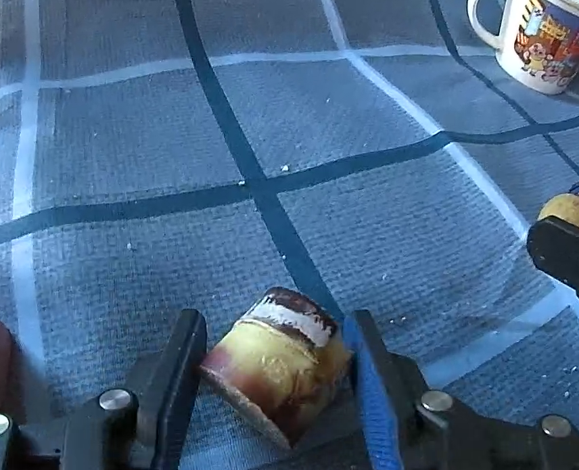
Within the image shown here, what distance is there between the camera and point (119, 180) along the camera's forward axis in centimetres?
16.8

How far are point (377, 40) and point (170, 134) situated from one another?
0.587 ft

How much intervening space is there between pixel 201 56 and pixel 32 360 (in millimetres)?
195

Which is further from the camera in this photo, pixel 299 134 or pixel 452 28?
pixel 452 28

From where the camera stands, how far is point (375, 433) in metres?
0.081

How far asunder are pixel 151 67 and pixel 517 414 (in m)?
0.250

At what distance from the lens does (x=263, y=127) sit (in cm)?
20.6

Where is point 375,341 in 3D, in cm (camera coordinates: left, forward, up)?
(-2.2, 10.2, -2.7)

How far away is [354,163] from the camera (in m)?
0.194

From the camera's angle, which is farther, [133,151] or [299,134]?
[299,134]

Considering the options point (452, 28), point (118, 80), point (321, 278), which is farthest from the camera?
point (452, 28)

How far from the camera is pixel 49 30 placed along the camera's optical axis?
0.208 metres

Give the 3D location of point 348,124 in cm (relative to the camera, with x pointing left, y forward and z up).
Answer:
(-3.1, 21.3, 5.8)

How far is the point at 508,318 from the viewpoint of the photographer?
148 mm

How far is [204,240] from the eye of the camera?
0.519 feet

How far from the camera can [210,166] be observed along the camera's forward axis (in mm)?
184

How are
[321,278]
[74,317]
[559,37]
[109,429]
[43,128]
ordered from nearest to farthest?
[109,429] < [74,317] < [321,278] < [43,128] < [559,37]

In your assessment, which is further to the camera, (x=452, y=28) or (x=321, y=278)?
(x=452, y=28)

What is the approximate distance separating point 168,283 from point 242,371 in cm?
6.4

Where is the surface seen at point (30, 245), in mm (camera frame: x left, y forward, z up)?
(101, 139, -5)

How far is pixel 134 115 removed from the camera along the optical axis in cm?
19.6

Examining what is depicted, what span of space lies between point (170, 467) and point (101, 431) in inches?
0.64

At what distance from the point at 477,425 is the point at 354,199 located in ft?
0.400
